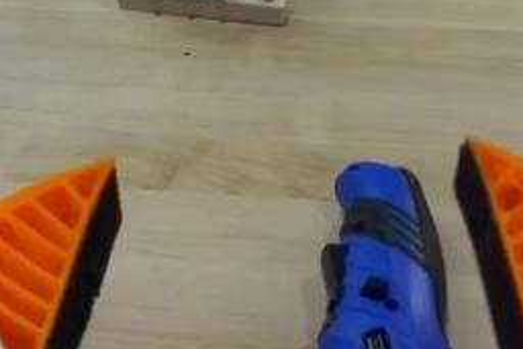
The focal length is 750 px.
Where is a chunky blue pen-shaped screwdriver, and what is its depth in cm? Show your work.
Pixel: (387, 313)
Opposite edges: (321, 329), (446, 331)
Apparent size = sqrt((446 - 321)^2 + (331 - 329)^2) = 125 px
Real size ≈ 5.0 cm
Depth = focal length * real size / apparent size = 750 * 5.0 / 125 = 30.0 cm
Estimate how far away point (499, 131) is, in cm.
45.7
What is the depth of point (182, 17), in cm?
55.9
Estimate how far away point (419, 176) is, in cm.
42.4
